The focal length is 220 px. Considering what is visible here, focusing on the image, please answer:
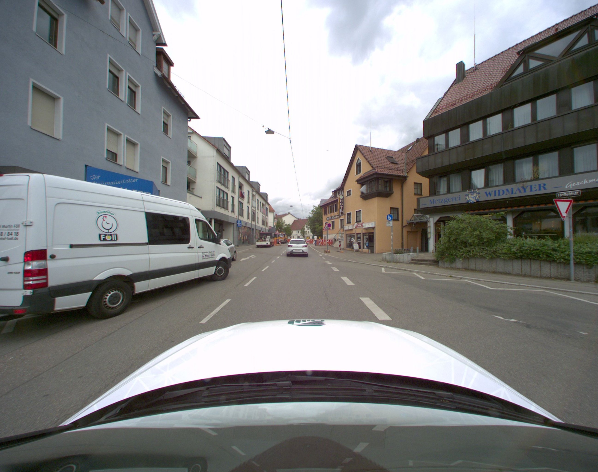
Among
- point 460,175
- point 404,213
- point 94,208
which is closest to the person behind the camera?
point 94,208

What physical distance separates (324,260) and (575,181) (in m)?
12.8

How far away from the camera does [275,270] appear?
1015 cm

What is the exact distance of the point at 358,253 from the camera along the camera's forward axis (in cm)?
2222

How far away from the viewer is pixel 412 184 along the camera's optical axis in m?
22.9

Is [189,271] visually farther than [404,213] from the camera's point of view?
No

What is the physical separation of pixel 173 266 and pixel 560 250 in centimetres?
1301

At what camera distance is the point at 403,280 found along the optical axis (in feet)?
26.5

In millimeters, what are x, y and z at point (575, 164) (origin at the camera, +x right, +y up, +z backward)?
(13009, 3318, -10702)

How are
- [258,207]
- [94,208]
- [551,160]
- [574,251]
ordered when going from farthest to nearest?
1. [258,207]
2. [551,160]
3. [574,251]
4. [94,208]

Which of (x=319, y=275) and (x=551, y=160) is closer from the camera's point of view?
(x=319, y=275)

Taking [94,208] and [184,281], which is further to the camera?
[184,281]

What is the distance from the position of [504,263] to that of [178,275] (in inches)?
486

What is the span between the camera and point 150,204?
5369mm

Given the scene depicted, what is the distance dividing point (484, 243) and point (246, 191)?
33.9 metres

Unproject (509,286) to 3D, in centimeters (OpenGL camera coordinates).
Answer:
(665, -165, -720)

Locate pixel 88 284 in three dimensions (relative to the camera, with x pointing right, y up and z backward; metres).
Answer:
(-3.80, -0.87, -3.95)

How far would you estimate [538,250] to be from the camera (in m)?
8.50

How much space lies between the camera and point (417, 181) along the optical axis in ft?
76.0

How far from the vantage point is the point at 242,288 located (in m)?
6.73

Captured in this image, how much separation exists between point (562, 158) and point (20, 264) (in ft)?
61.3

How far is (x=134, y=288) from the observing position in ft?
16.3

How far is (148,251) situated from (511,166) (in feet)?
55.8
